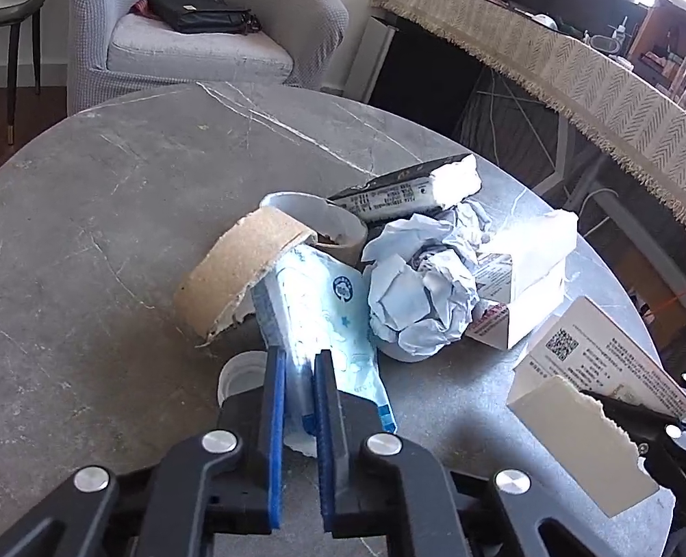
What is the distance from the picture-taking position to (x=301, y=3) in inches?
37.05

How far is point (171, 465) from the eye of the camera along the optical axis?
6.7 centimetres

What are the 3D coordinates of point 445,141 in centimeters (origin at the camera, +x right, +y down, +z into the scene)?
(11.0, -14.2, 41.7)

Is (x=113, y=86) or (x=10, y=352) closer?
(x=10, y=352)

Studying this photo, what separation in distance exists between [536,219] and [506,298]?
0.177 feet

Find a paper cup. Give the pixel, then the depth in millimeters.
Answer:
(322, 218), 224 millimeters

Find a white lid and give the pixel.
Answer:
(245, 383)

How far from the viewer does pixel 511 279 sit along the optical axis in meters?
0.179

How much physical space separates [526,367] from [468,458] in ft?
0.146

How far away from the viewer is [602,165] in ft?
3.265

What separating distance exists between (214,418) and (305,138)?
9.31 inches

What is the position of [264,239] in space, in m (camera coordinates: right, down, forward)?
(-0.027, -0.014, 0.143)

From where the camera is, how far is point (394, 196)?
20.1cm

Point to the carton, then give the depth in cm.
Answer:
(597, 376), 14.1 cm

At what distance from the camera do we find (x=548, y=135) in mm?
1335

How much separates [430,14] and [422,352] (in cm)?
140.1

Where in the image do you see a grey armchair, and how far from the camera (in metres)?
(200, 5), 0.976 metres

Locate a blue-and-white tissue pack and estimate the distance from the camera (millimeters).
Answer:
(330,307), 148 millimeters

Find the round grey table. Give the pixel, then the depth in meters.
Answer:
[63, 246], 0.163 meters

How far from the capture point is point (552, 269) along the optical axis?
209 millimetres

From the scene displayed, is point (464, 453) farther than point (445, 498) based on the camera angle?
Yes

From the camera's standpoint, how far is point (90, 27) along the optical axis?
26.86 inches

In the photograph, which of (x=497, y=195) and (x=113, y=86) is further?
(x=113, y=86)
